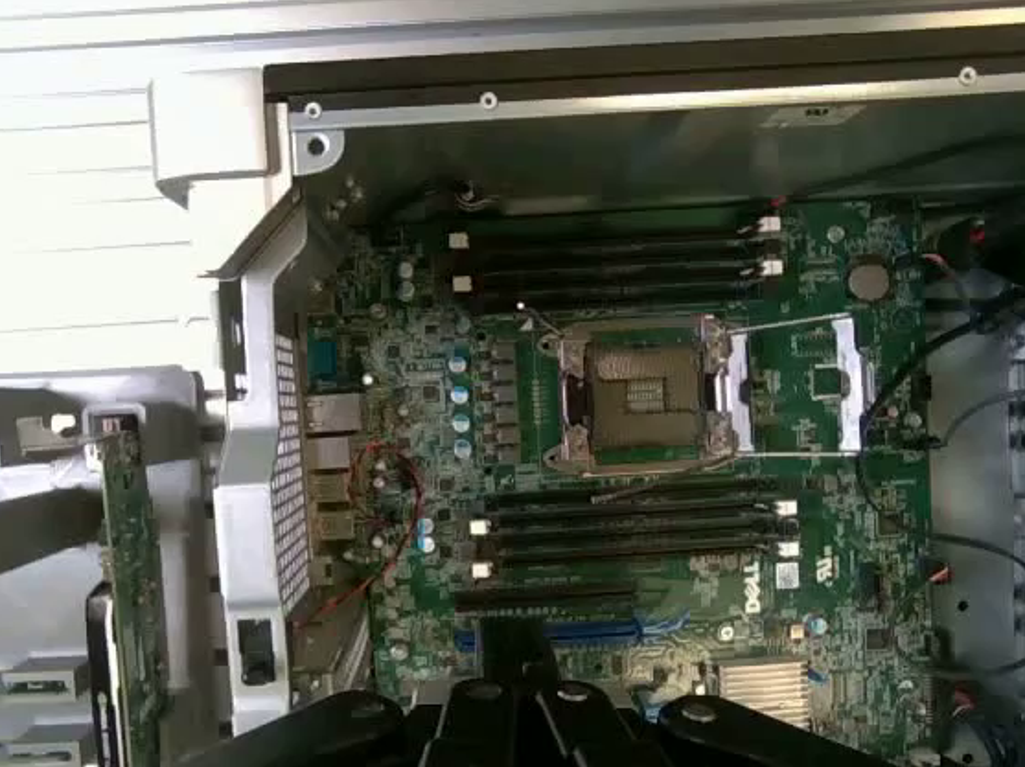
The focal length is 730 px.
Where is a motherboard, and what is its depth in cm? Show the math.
Pixel: (584, 420)
Edge pixels: (611, 214), (622, 690)
Apparent size = √((622 - 611)² + (690 - 214)²) = 476 px
True size ≈ 23.7 cm
Distance from the camera = focal length · true size / apparent size = 730 · 23.7 / 476 = 36.3 cm
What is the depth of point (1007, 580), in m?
0.378
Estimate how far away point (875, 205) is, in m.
0.356
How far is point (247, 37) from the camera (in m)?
0.369
